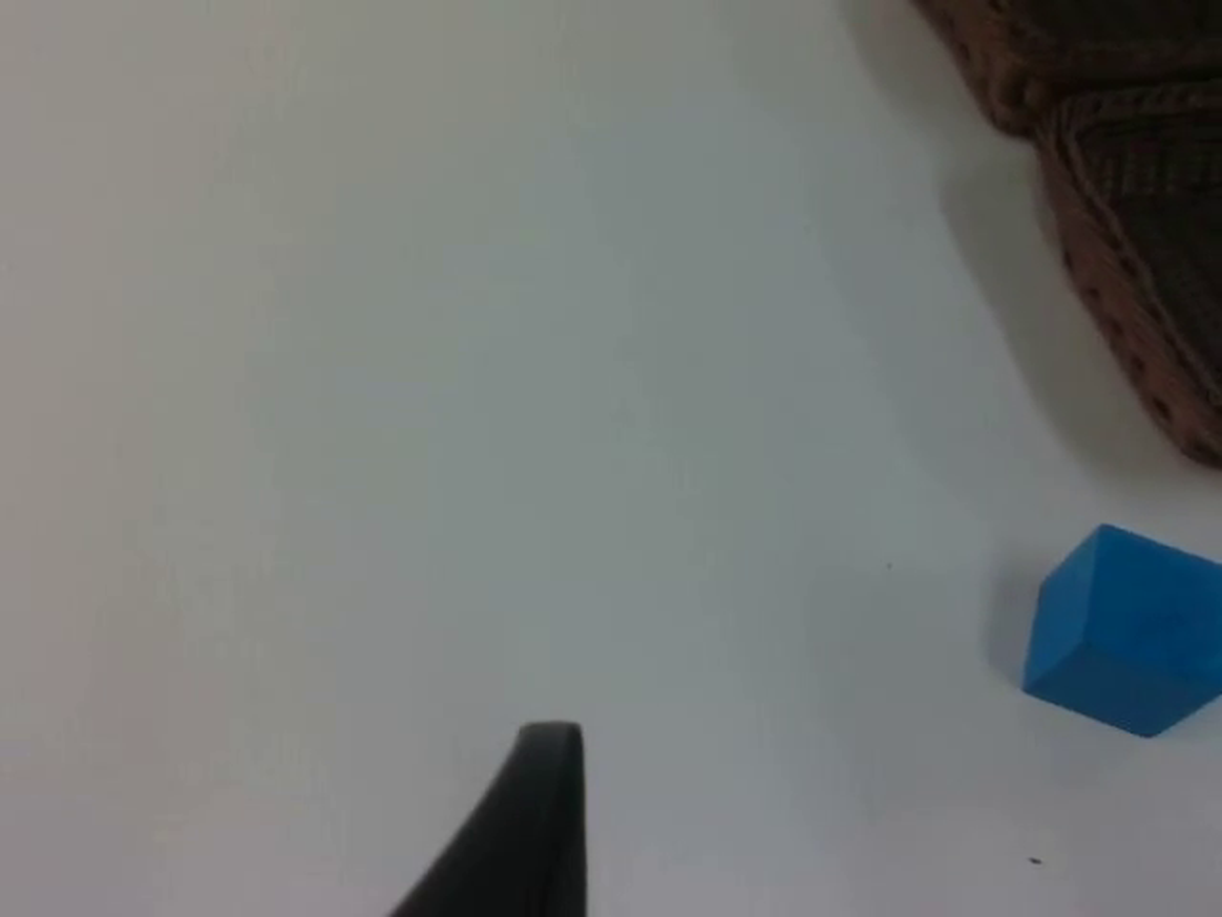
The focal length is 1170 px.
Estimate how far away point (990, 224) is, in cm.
54.8
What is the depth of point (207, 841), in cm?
37.1
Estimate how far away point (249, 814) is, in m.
0.376
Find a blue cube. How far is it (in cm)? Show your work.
Location: (1125, 629)
Opposite edges: (1103, 723), (1163, 544)
Size in pixels = sqrt((1163 - 1103)**2 + (723 - 544)**2) = 189 px
Real size ~ 6.8 cm
Depth = focal length * real size / size in pixels = 1170 * 6.8 / 189 = 42.1 cm
